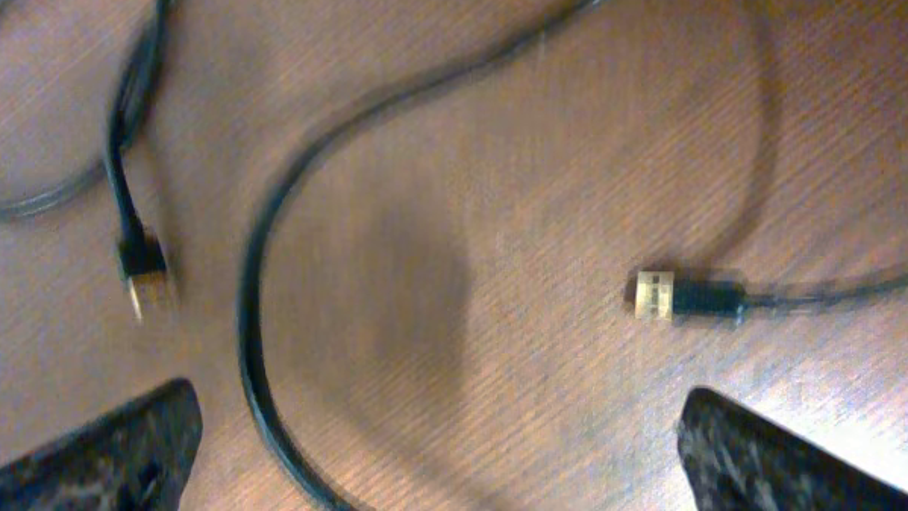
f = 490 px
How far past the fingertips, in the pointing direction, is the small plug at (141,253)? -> Roughly 99 mm ahead of the tips.
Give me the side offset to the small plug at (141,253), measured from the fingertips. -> Estimate: 119 mm to the left.
